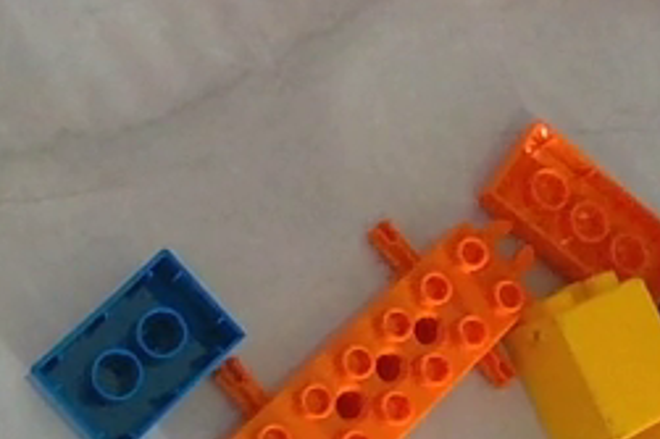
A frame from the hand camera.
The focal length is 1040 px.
If columns are counted from the image's right edge, is the yellow brick at (598, 361)'s column number minus the blue brick at (153, 340)'s negative or positive? Negative
In this photo, which way should my eyes move to go from the blue brick at (153, 340) to the yellow brick at (598, 361), right or left? Right
